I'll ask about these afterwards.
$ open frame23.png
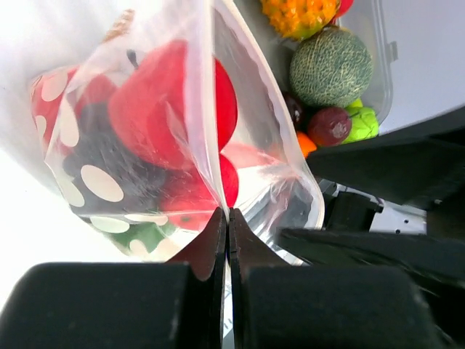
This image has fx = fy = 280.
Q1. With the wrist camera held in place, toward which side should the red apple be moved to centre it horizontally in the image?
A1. Left

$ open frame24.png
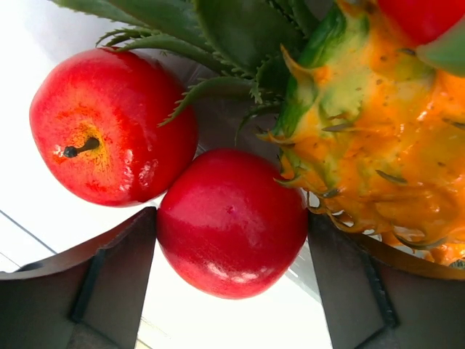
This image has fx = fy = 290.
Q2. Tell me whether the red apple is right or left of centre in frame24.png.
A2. Left

